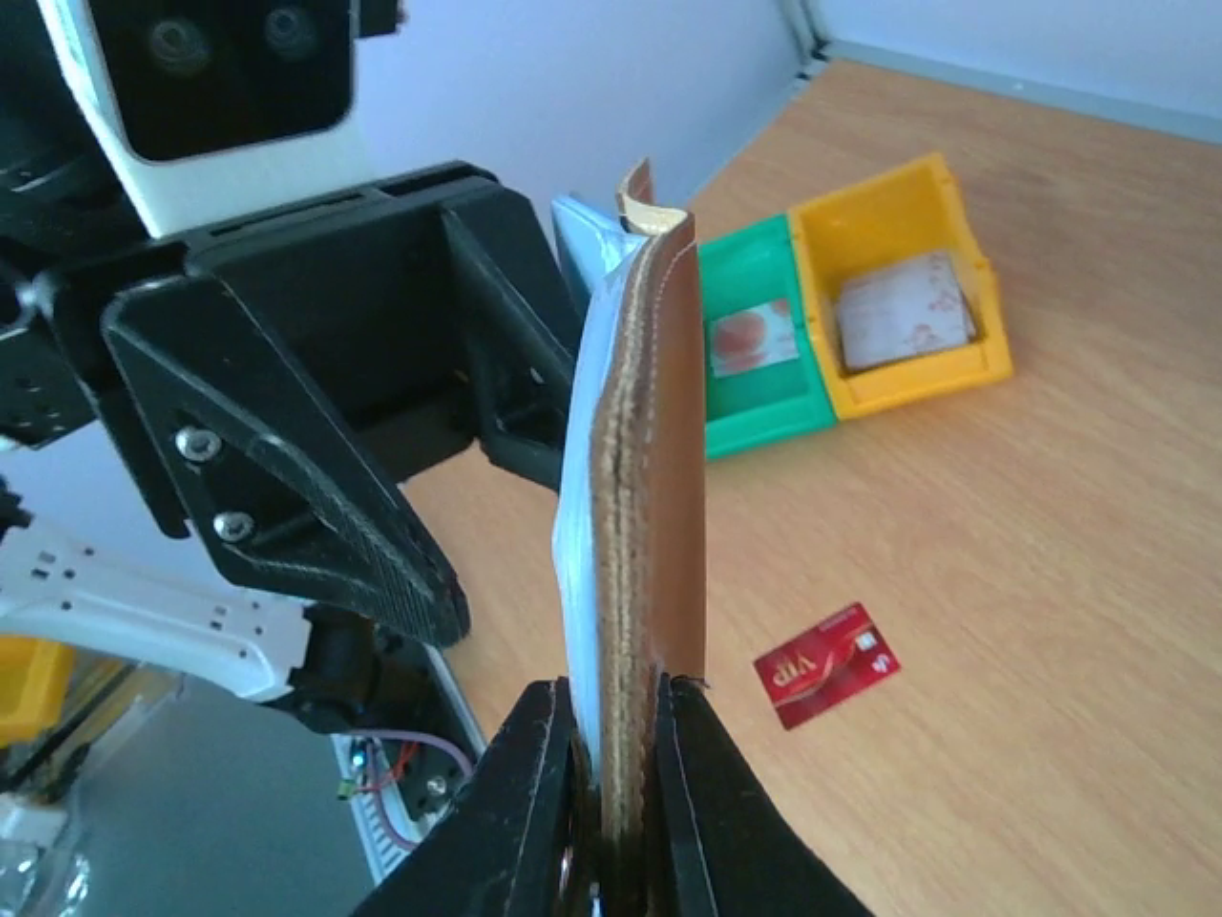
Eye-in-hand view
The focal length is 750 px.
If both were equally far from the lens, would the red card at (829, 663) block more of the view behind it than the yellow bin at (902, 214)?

no

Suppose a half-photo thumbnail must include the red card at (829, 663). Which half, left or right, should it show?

right

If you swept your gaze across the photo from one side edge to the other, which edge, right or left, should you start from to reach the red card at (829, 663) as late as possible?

left

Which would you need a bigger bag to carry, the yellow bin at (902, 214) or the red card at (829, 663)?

the yellow bin

